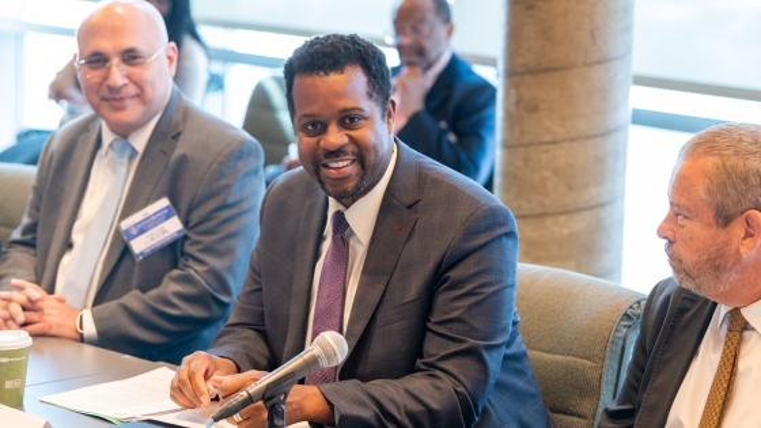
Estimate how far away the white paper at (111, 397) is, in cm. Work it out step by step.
Endpoints: (45, 402), (173, 370)
True size ≈ 31.8 cm
Apparent size = √((173 − 45)² + (402 − 370)²) = 132 px
Focal length ≈ 960 px
Distance = focal length × true size / apparent size = 960 × 31.8 / 132 = 231.3 cm
